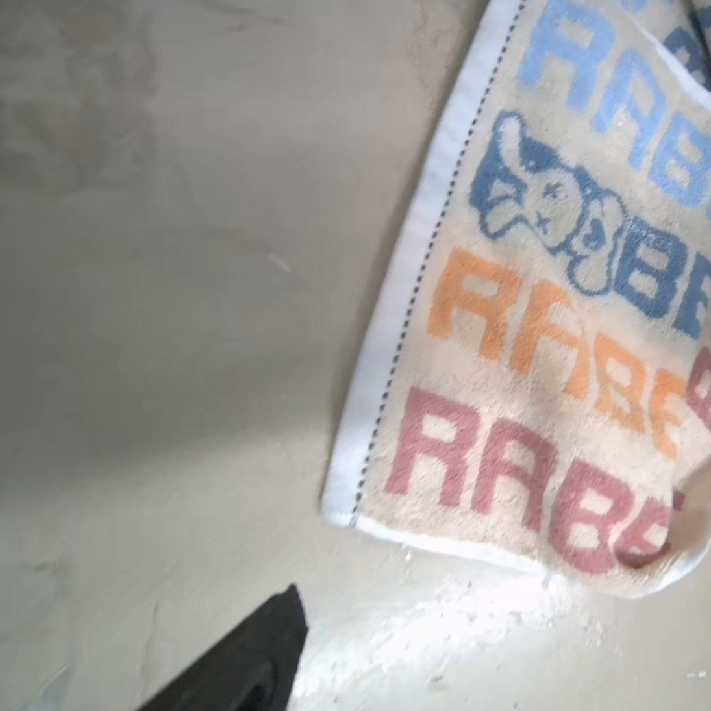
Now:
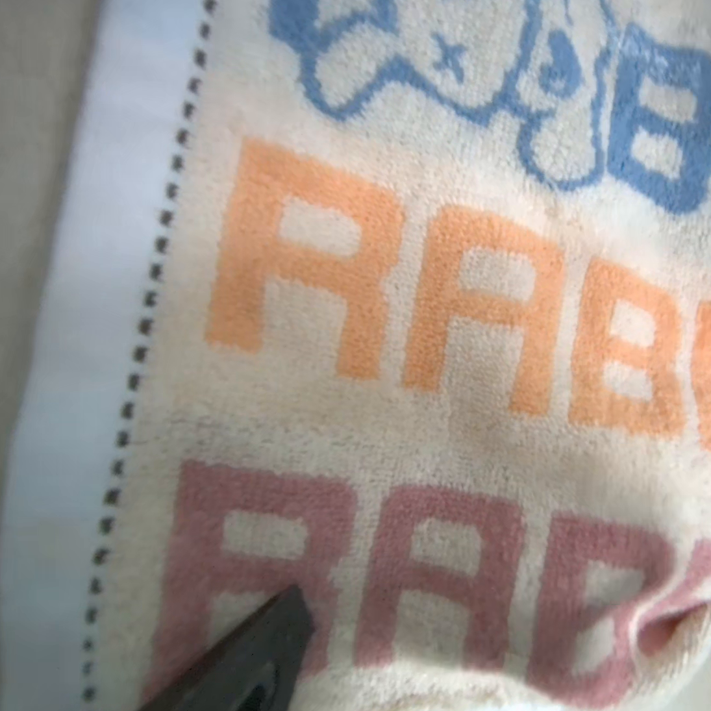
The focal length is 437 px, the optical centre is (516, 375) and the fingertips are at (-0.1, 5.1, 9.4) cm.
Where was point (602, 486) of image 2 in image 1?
[604, 450]
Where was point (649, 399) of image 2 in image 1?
[629, 412]
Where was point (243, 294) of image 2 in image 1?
[442, 314]
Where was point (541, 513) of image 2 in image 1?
[567, 456]
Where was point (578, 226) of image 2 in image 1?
[592, 314]
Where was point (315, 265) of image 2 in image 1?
[473, 301]
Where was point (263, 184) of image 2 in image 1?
[458, 267]
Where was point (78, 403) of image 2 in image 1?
[379, 352]
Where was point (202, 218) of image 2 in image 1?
[432, 279]
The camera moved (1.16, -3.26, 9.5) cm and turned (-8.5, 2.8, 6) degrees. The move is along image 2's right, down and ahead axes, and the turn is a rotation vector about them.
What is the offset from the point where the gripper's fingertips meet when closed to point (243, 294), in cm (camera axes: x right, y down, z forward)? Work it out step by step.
In image 1: (442, 314)
Lens distortion: small
Without the rotation = (442, 314) rotated by (8.5, -2.8, -6) degrees = (407, 255)
Parallax in x = 407 − 243 = 164 px
Pixels from centre = 407 − 516 = -109 px
Depth = (focal length × move right − pixels from centre × move ahead) ÷ parallax = (437 × 1.16 − (-109) × 9.5) ÷ 164 = (506.92 − (-1035.5)) ÷ 164 = 1542.42 ÷ 164 = 9.4 cm
Right of the camera ≈ -5.9 cm
Down from the camera ≈ -1.6 cm
Offset = (right, down, depth) − fingertips = (-5.9, -1.6, 9.4) − (-0.1, 5.1, 9.4) = (-5.8, -6.7, 0.0) cm
Is that point where the fingertips would close? no
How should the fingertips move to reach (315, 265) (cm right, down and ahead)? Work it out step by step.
In image 1: (473, 301)
Lens distortion: small
Without the rotation = (473, 301) rotated by (8.5, -2.8, -6) degrees = (438, 238)
Parallax in x = 438 − 315 = 123 px
Pixels from centre = 438 − 516 = -78 px
Depth = (focal length × move right − pixels from centre × move ahead) ÷ parallax = (437 × 1.16 − (-78) × 9.5) ÷ 123 = (506.92 − (-741)) ÷ 123 = 1247.92 ÷ 123 = 10.1 cm
Right of the camera ≈ -4.7 cm
Down from the camera ≈ -2.4 cm
Offset = (right, down, depth) − fingertips = (-4.7, -2.4, 10.1) − (-0.1, 5.1, 9.4) = (-4.6, -7.5, 0.7) cm
Is that point where the fingertips would close? no
